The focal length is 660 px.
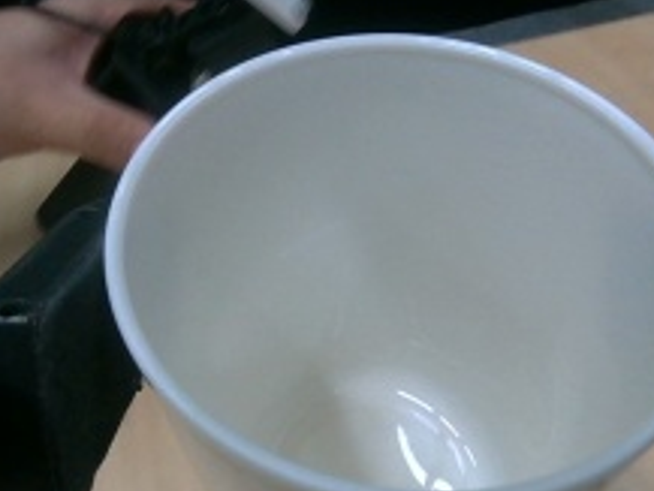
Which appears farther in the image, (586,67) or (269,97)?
(586,67)

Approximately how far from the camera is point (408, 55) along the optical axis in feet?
0.33

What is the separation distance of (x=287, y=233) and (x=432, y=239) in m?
0.03

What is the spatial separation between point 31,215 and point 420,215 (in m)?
0.27

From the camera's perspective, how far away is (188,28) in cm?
23.2

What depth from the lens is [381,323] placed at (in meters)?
0.14

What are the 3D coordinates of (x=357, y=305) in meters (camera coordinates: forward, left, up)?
(0.140, -0.006, -0.013)

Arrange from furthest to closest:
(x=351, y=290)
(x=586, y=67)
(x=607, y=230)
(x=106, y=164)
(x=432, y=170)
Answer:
1. (x=586, y=67)
2. (x=106, y=164)
3. (x=351, y=290)
4. (x=432, y=170)
5. (x=607, y=230)

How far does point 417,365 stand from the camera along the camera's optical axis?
0.483 feet

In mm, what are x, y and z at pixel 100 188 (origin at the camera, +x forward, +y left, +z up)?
(296, 103, 26)

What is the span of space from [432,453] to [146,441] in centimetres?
14.3

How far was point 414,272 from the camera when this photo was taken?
133mm

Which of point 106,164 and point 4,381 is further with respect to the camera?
point 106,164

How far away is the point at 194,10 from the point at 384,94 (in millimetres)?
153

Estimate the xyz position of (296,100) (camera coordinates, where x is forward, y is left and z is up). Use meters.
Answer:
(0.100, 0.005, 0.022)

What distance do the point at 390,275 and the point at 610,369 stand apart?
0.170ft

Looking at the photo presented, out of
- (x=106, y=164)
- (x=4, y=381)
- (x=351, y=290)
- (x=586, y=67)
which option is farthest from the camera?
(x=586, y=67)

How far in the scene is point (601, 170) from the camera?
0.09m

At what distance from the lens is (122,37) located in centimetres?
23.7

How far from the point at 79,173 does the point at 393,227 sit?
0.21 meters

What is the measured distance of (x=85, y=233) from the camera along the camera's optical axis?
0.08 metres

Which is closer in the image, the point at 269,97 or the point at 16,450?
the point at 16,450

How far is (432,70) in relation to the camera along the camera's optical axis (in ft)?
0.33
